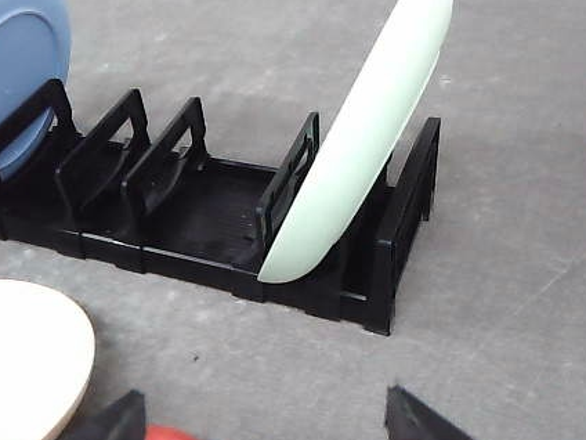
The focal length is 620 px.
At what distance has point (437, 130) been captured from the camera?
402mm

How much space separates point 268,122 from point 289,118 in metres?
0.018

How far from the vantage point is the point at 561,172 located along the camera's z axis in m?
0.469

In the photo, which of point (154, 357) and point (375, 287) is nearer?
point (375, 287)

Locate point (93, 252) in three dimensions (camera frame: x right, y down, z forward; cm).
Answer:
(-14.3, 2.3, 44.0)

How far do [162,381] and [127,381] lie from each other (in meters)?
0.022

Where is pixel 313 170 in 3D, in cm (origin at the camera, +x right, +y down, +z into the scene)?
(0.9, -2.1, 27.1)

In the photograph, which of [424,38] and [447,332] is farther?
[447,332]

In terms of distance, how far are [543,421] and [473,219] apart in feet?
0.510

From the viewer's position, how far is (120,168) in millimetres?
469

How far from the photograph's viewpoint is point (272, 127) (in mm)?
542

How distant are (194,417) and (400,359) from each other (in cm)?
12.4

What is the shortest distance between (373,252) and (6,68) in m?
0.282

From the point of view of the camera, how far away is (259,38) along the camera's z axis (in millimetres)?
661

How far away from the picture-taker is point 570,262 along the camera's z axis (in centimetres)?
40.7

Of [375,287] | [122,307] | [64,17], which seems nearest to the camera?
[375,287]

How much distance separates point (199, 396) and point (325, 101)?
0.998 ft

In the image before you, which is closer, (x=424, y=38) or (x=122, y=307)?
(x=424, y=38)

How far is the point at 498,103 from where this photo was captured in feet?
1.766

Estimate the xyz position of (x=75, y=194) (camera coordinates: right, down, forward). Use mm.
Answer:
(-147, -17, 420)

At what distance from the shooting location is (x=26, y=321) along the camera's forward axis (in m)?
0.385

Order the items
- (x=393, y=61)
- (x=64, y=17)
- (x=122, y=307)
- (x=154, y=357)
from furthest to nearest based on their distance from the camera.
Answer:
(x=64, y=17) → (x=122, y=307) → (x=154, y=357) → (x=393, y=61)

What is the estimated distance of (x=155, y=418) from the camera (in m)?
0.348
